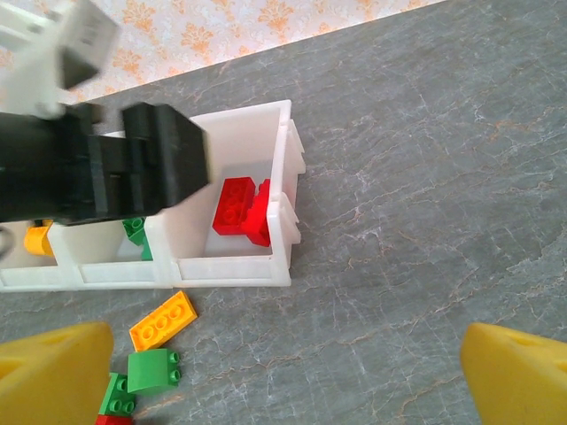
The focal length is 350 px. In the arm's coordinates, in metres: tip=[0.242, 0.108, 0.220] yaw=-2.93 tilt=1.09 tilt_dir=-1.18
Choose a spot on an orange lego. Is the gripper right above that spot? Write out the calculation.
Orange lego: at (175, 313)
Spot straight below the gripper: (378, 409)
Gap right in the picture ≈ -0.180 m
Gap up in the picture ≈ 0.085 m
Picture right, in the arm's axes = (cos(yaw), sin(yaw)) = (cos(-2.93), sin(-2.93)) = (-0.978, -0.210)
Picture up, in the arm's axes = (-sin(yaw), cos(yaw)) = (0.210, -0.978)
Move = gap right · picture right + gap up · picture up = -0.180 · (-0.978, -0.210) + 0.085 · (0.210, -0.978) = (0.194, -0.045) m
Target = tip + move = (0.242, 0.108) + (0.194, -0.045) = (0.436, 0.063) m
Distance to move = √(0.194² + (-0.045)²) = 0.199 m
Lined up (within 0.02 m)? 0.199 ≥ 0.02, so no
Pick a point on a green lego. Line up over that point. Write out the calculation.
Green lego: at (154, 374)
Spot straight below the gripper: (378, 409)
Gap right in the picture ≈ -0.183 m
Gap up in the picture ≈ 0.029 m
Picture right, in the arm's axes = (cos(yaw), sin(yaw)) = (cos(-2.93), sin(-2.93)) = (-0.978, -0.210)
Picture up, in the arm's axes = (-sin(yaw), cos(yaw)) = (0.210, -0.978)
Move = gap right · picture right + gap up · picture up = -0.183 · (-0.978, -0.210) + 0.029 · (0.210, -0.978) = (0.185, 0.010) m
Target = tip + move = (0.242, 0.108) + (0.185, 0.010) = (0.427, 0.118) m
Distance to move = √(0.185² + 0.010²) = 0.185 m
Lined up before the move (within 0.02 m)? 0.185 ≥ 0.02, so no
